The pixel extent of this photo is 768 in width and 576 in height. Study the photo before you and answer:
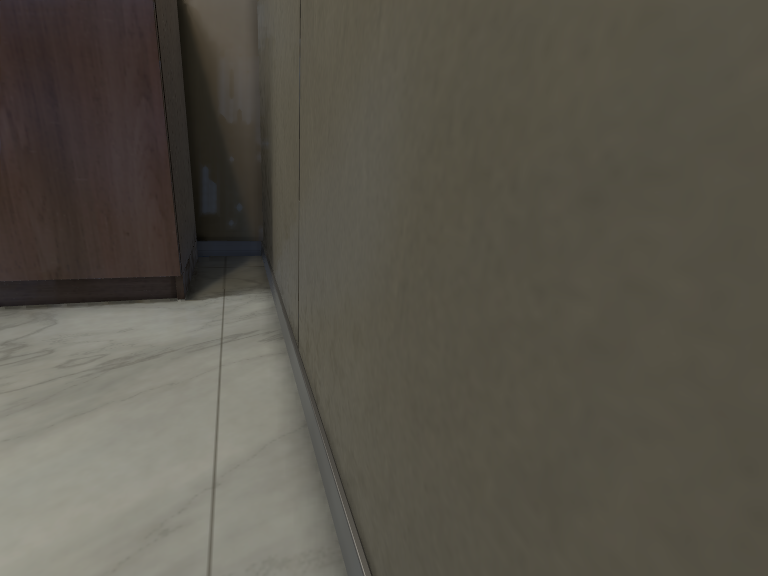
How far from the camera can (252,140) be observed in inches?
53.34

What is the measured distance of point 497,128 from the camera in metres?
0.15

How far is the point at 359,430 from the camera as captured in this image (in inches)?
13.56

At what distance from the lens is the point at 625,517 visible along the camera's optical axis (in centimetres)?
10.4

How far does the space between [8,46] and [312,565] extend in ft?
3.47

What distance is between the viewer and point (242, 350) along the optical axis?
78.6 cm

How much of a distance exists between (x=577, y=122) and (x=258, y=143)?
143.4 cm

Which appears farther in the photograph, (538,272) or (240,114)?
(240,114)

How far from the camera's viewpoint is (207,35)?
1211mm

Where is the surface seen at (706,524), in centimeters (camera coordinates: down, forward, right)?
(5.4, 8.6, 7.4)

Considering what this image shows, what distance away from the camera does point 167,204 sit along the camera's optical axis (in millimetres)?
912

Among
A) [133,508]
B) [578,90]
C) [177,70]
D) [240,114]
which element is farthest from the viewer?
[240,114]

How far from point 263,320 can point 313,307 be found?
17.69 inches

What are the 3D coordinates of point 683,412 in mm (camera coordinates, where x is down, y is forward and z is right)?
(30, 89, 71)

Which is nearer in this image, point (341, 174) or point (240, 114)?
point (341, 174)

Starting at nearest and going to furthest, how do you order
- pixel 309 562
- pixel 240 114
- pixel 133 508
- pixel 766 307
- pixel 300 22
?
pixel 766 307, pixel 309 562, pixel 133 508, pixel 300 22, pixel 240 114

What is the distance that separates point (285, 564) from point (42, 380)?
557 millimetres

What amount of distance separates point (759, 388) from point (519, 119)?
10.4cm

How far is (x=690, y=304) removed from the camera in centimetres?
8.7

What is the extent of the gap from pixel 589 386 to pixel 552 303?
2.8cm

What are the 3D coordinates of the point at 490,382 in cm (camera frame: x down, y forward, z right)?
(4.0, 15.8, 4.5)

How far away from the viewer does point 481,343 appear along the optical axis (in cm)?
16.3

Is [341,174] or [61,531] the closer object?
[341,174]
